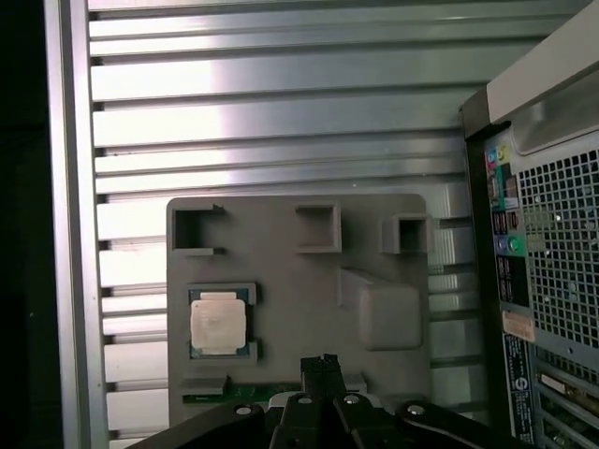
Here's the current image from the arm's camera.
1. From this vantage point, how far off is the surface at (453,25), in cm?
around 32.6 cm
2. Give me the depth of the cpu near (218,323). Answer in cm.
around 29.2 cm
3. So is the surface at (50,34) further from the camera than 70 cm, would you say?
no
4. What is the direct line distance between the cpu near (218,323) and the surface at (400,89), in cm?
around 25.0 cm
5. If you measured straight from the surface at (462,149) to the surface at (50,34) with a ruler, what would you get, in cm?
around 37.2 cm
